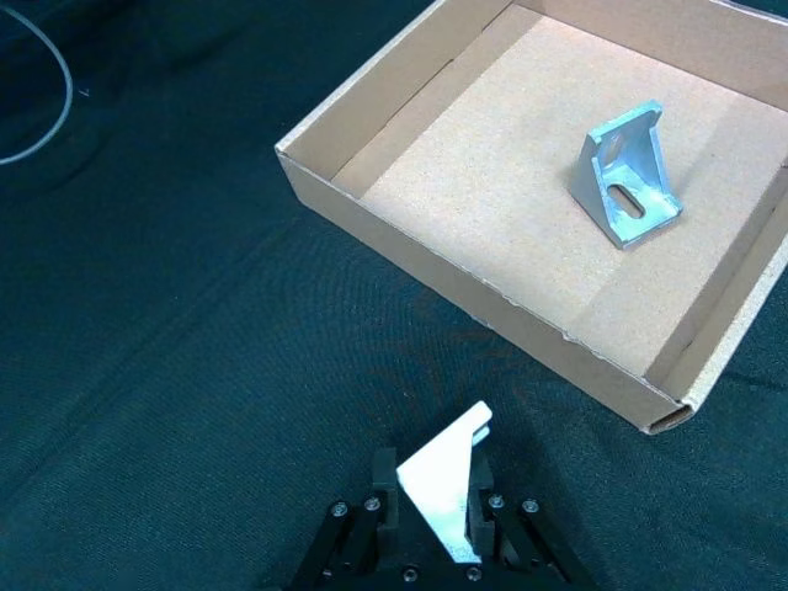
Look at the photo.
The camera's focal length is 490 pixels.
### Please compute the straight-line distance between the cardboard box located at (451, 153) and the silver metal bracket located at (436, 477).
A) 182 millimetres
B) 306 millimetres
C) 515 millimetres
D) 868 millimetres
A)

